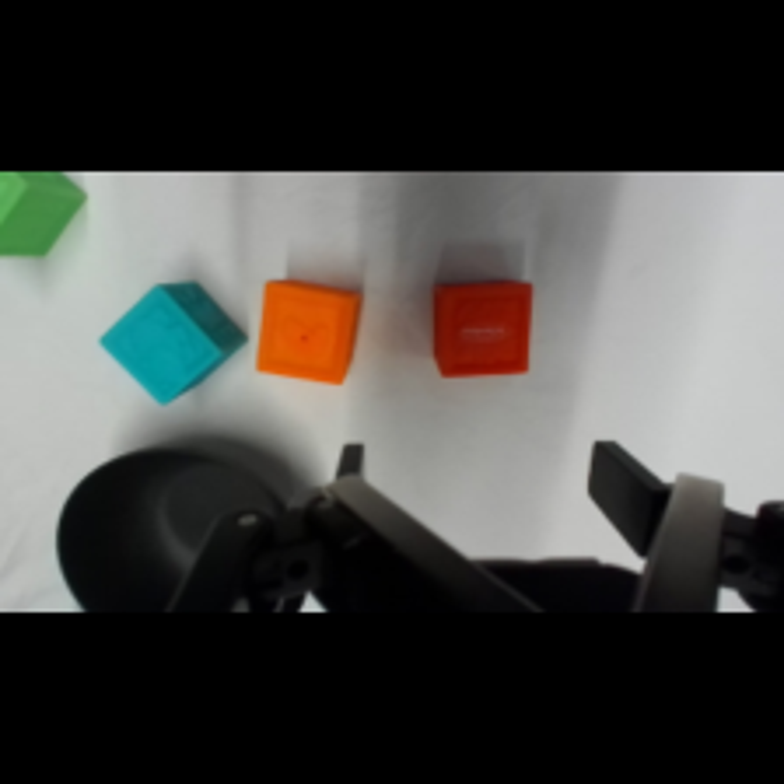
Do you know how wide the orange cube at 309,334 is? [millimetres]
53 millimetres
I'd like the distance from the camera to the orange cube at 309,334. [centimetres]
26.0 centimetres
